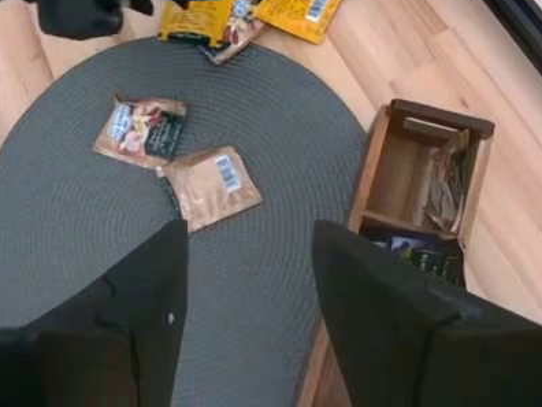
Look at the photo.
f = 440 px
Question: Held up as a printed transparency and seen from its printed side, which side of the tan packet at (212,185) would the brownish packet at (450,193) be on, left or right?
Answer: Right.

Question: From the camera's view, can you rule out the brownish packet at (450,193) being to the right of the dark-and-pale packet at (143,130)?
Answer: No.

Question: If the robot turned its wrist camera as little as possible so that the dark-and-pale packet at (143,130) ended up dead centre, would it turn right or left?
Answer: Left.

